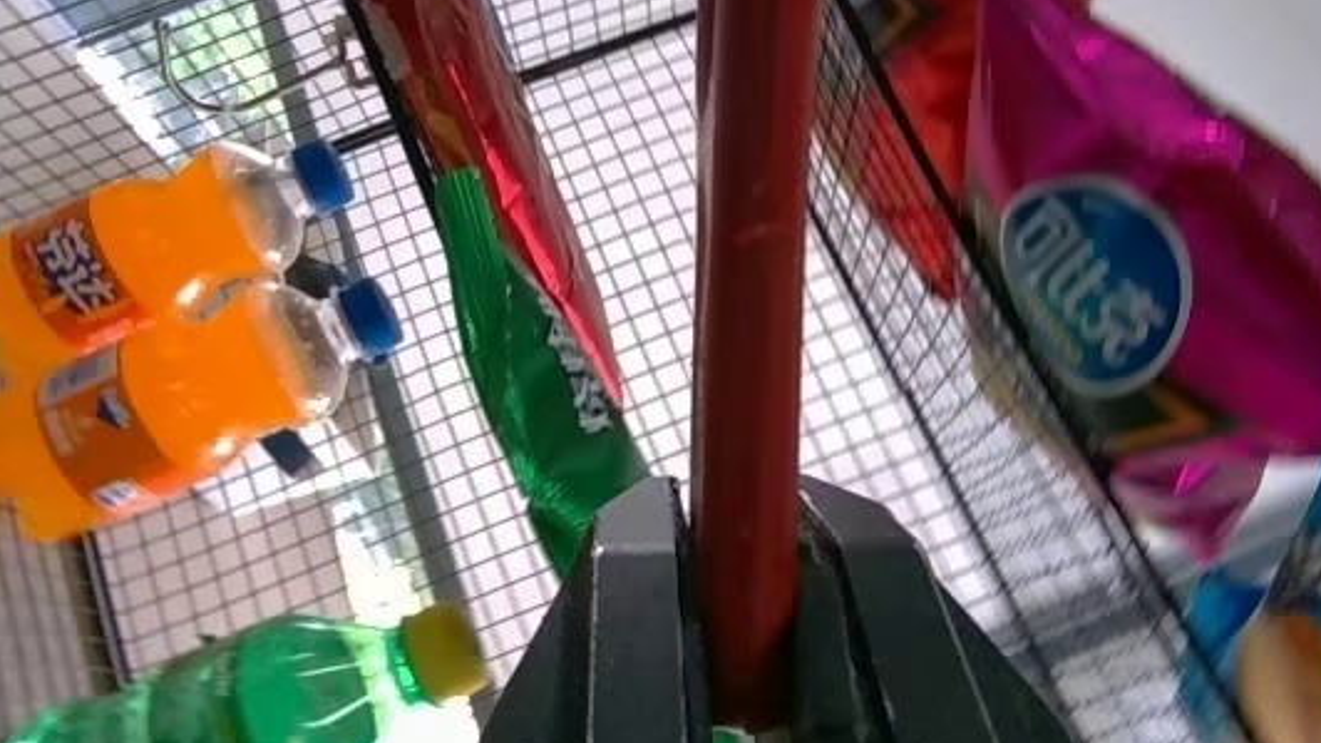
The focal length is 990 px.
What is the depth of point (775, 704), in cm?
7.4
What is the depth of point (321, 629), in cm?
30.9
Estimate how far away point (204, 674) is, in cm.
28.8
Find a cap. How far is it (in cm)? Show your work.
Location: (316, 162)
Edges: (306, 141), (339, 208)
Apparent size = √((339 − 306)² + (208 − 141)²) = 75 px
Real size ≈ 3.0 cm
Distance = focal length × real size ÷ apparent size = 990 × 3.0 ÷ 75 = 39.6 cm
